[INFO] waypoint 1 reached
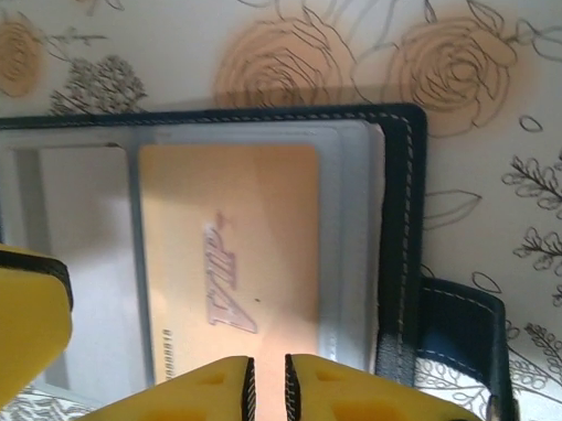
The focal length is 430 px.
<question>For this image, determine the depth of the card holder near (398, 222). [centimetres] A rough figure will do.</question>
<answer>10 cm.</answer>
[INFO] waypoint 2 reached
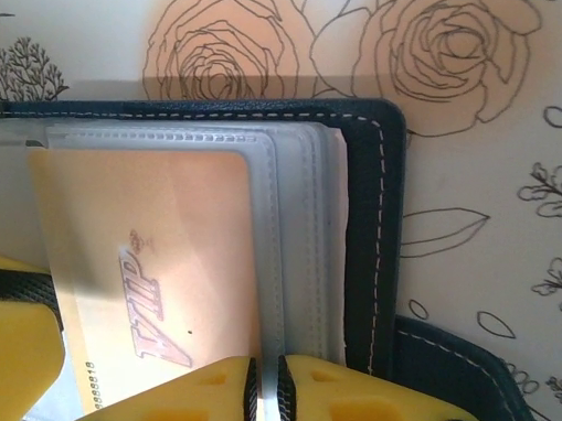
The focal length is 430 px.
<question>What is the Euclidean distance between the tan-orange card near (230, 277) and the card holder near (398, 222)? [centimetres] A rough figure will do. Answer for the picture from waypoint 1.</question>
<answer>5 cm.</answer>
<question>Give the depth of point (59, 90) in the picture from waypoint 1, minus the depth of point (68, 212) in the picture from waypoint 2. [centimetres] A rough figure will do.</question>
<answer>5 cm.</answer>
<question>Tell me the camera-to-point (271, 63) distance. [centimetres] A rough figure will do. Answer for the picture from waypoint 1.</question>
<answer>11 cm.</answer>
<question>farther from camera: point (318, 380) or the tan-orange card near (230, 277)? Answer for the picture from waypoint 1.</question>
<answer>The tan-orange card near (230, 277).</answer>
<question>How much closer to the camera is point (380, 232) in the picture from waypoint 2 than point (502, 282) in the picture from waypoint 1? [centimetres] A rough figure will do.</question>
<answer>2 cm.</answer>
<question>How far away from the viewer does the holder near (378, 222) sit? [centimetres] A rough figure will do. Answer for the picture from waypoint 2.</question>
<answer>8 cm.</answer>
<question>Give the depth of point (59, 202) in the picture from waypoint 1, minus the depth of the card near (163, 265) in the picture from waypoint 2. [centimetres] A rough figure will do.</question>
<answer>5 cm.</answer>
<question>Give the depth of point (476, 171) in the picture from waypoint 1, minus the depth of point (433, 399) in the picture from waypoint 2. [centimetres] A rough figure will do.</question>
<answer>3 cm.</answer>
